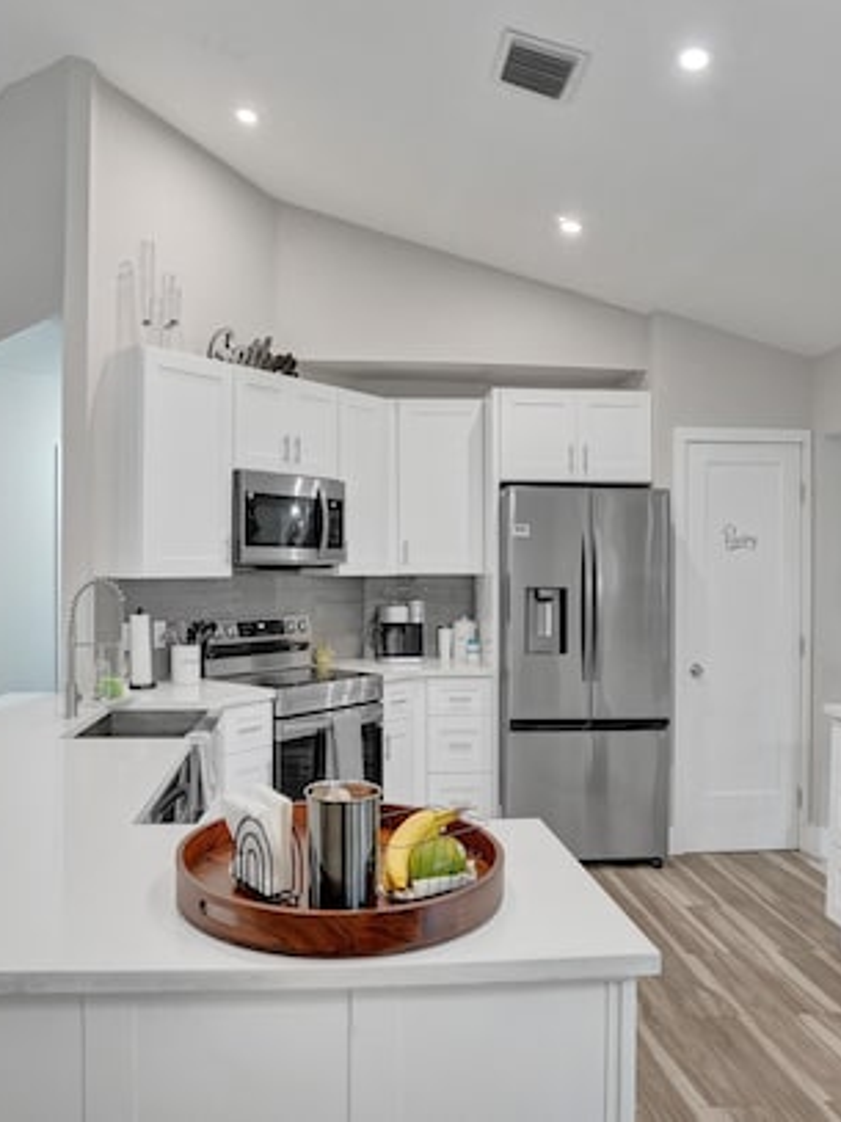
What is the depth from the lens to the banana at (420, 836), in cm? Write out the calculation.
Edge pixels: (447, 808), (387, 889)
Real size across the view ≈ 14.8 cm
Size in the image = √((447 − 387)² + (889 − 808)²) = 101 px
Focal length ≈ 890 px
Depth = focal length × real size / size in the image = 890 × 14.8 / 101 = 130.4 cm
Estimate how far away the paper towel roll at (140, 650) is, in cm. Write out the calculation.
Edge pixels: (139, 612), (141, 688)
Real size across the view ≈ 30.3 cm
Size in the image = √((141 − 139)² + (688 − 612)²) = 76 px
Depth = focal length × real size / size in the image = 890 × 30.3 / 76 = 354.8 cm
